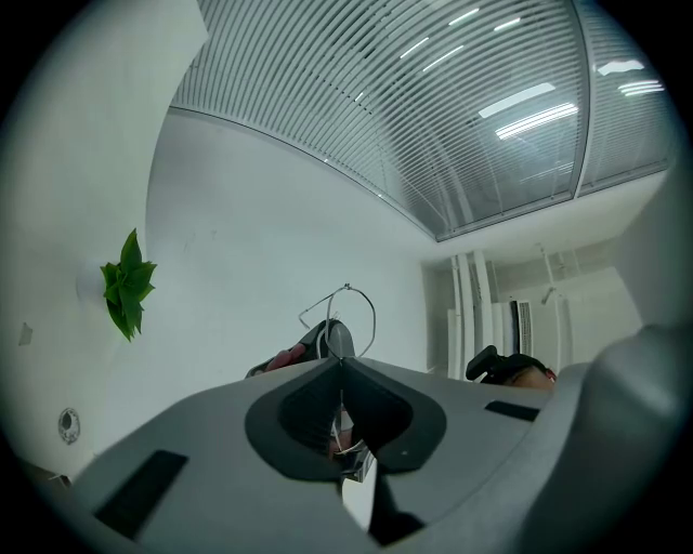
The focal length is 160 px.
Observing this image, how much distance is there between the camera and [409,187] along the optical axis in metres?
0.675

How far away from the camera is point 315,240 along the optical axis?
734 mm

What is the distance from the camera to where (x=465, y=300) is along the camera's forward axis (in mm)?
1200

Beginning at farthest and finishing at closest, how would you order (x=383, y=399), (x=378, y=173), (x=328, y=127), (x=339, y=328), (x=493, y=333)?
1. (x=493, y=333)
2. (x=378, y=173)
3. (x=328, y=127)
4. (x=339, y=328)
5. (x=383, y=399)

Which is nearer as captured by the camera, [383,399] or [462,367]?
[383,399]

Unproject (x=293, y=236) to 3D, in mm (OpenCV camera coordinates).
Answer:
(-226, -173, 668)

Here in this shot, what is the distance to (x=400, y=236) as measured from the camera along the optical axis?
1025 mm

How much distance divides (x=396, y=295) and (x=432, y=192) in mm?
682

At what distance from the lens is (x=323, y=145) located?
483mm

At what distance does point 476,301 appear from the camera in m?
1.179

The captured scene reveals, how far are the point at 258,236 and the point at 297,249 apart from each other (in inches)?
6.58

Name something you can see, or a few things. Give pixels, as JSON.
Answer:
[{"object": "plant", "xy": [128, 285]}, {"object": "glasses", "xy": [348, 287]}]

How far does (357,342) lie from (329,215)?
0.668 meters

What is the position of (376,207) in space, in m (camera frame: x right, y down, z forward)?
(0.145, -0.345, 0.765)

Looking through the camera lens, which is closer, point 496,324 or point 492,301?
point 496,324

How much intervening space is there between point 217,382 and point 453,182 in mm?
1235

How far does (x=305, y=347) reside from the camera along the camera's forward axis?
14.7 centimetres

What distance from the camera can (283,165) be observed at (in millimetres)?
524
